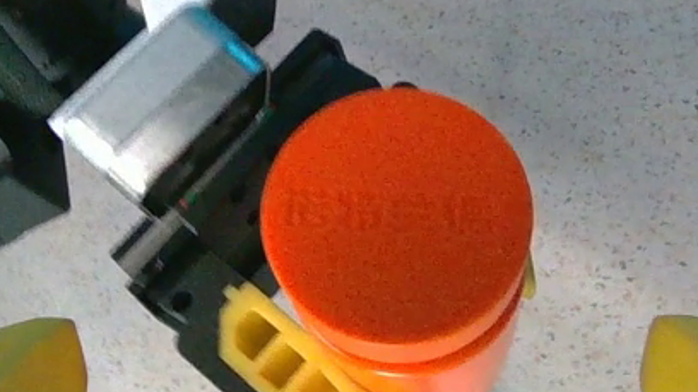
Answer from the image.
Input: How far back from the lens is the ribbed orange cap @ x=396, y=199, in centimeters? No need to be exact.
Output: About 12 centimeters
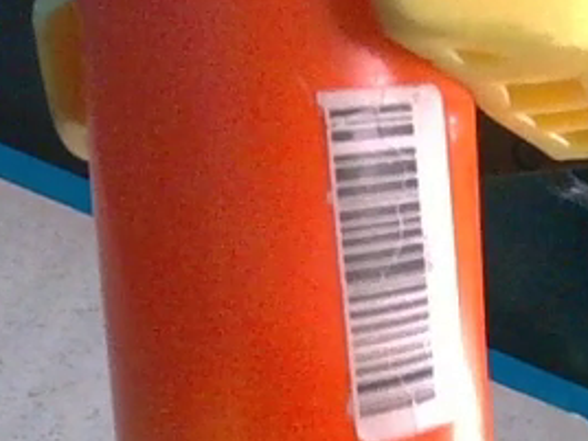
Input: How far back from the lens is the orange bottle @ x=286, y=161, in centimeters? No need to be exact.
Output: About 9 centimeters
